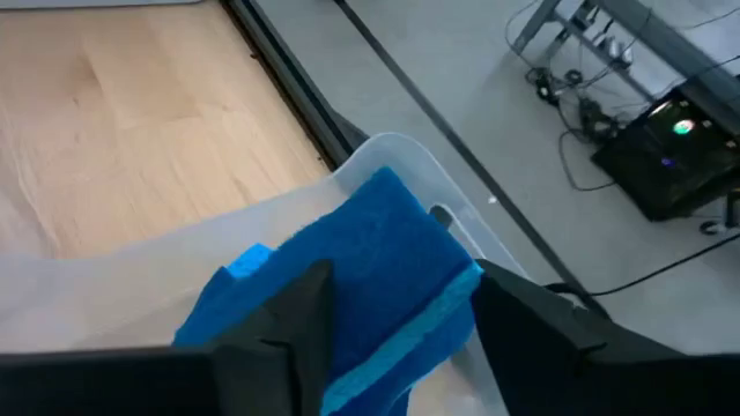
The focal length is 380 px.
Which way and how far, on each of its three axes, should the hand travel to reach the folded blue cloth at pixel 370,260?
left 1.1 cm, up 1.0 cm, back 1.1 cm
